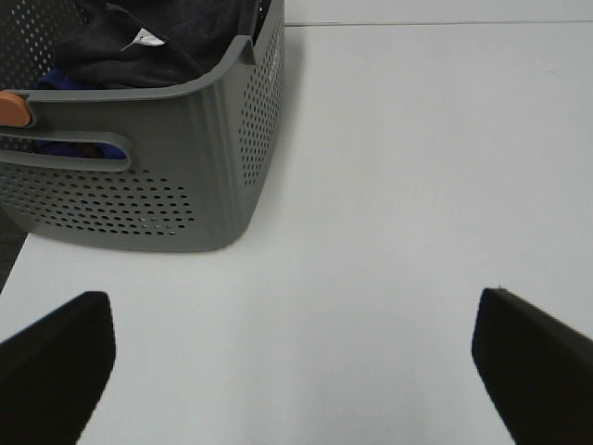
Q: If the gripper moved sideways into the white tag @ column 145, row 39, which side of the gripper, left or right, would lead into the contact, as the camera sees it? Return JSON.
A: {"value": "left"}
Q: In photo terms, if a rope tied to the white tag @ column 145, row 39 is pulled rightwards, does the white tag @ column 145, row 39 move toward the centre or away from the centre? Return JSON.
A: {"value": "toward the centre"}
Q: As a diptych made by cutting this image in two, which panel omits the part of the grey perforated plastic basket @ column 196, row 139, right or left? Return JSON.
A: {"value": "right"}
